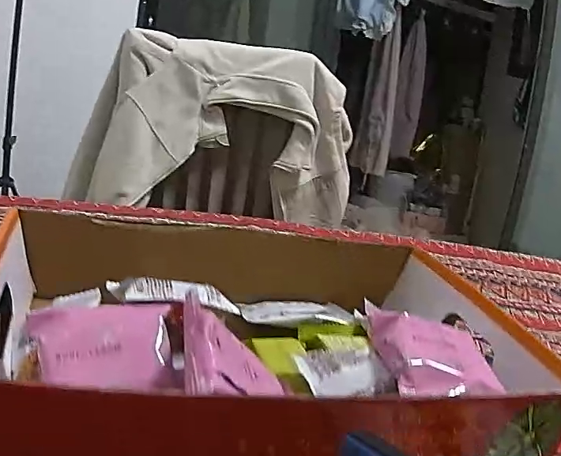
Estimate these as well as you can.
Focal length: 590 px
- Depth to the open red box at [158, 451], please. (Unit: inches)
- 8.7 in
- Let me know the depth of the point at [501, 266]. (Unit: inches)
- 30.3 in
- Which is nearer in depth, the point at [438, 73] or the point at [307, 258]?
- The point at [307, 258]
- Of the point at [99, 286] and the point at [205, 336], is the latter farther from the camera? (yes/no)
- No
